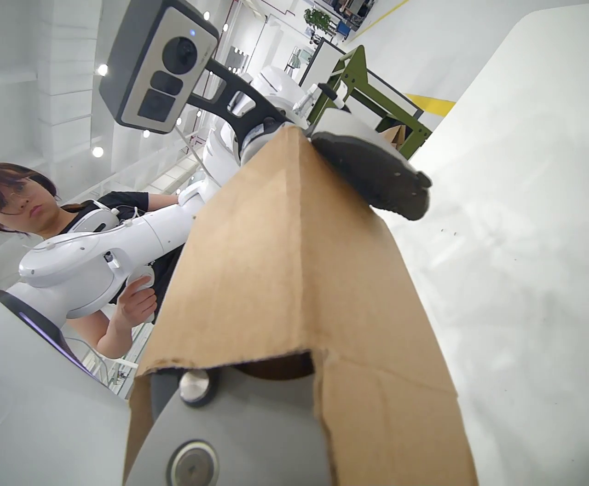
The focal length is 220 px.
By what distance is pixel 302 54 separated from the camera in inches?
156.79

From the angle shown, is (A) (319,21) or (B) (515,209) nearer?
(B) (515,209)

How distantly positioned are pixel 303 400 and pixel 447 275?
312 millimetres

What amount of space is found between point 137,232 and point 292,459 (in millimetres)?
497

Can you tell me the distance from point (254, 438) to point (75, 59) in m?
4.691

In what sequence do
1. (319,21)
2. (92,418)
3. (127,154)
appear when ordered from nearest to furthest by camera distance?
(92,418), (319,21), (127,154)

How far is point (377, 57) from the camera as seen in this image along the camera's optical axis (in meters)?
2.258

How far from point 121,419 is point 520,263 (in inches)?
20.36

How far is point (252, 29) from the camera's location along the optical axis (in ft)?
13.703

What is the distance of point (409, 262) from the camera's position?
35.6 cm

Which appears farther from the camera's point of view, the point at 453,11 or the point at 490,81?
the point at 453,11

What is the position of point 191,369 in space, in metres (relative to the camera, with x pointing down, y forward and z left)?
(0.039, 0.060, 0.028)

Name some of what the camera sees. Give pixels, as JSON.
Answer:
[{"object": "carton", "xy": [294, 285]}]

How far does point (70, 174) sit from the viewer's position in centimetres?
329.5

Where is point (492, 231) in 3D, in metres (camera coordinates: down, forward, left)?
(0.000, 0.253, -0.243)

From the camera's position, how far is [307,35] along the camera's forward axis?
397.2cm

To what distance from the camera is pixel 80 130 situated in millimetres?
3178

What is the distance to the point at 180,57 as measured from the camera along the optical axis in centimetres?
10.2
